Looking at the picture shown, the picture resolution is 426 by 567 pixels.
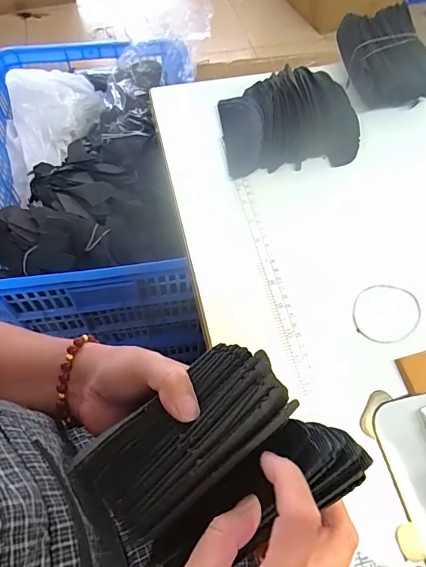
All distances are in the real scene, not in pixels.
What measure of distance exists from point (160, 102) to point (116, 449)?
455mm

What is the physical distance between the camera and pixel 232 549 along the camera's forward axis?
0.713 ft

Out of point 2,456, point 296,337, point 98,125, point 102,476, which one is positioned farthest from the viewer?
point 98,125

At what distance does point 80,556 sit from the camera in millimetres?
204

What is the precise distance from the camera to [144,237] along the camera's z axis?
2.299ft

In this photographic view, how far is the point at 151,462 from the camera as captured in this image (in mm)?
255

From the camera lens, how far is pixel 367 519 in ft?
1.002

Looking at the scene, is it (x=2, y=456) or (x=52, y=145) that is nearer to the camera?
(x=2, y=456)

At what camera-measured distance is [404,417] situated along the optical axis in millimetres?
340

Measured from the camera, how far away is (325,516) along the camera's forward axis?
0.750ft

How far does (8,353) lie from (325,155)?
15.06 inches

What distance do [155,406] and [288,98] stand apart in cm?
37.6

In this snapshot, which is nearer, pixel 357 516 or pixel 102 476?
pixel 102 476

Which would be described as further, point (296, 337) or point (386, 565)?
point (296, 337)

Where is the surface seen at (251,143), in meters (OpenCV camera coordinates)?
(0.043, -0.158, 0.473)

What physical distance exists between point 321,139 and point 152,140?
423 millimetres

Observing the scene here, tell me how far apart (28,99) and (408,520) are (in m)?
0.895

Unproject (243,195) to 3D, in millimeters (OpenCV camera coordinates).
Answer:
(33, -95, 452)

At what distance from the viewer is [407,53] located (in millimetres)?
504

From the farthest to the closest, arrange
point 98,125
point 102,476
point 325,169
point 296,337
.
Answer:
point 98,125, point 325,169, point 296,337, point 102,476

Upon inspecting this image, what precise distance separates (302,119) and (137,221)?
0.322 m

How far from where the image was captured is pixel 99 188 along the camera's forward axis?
71.9 cm

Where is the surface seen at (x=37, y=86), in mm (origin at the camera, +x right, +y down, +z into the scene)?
(-342, -384, 817)
